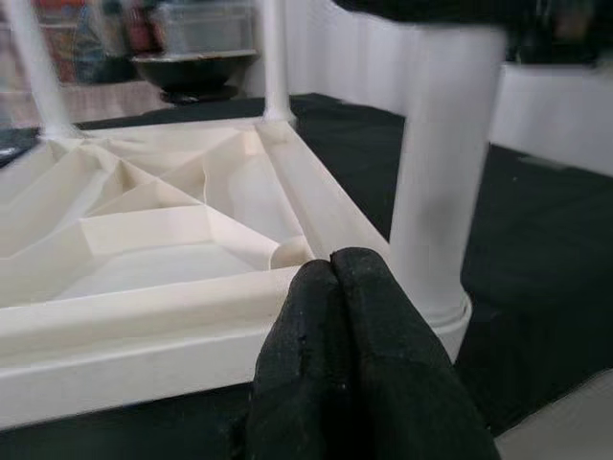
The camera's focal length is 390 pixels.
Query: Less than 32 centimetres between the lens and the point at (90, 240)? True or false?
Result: True
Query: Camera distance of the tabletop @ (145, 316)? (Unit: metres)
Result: 0.18 metres
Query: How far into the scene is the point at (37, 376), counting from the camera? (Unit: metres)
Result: 0.17 metres
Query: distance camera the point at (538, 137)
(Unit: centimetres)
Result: 51 centimetres
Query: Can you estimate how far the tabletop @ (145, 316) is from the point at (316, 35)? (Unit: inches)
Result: 33 inches
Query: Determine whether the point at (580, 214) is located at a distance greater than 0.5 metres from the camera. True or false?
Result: False
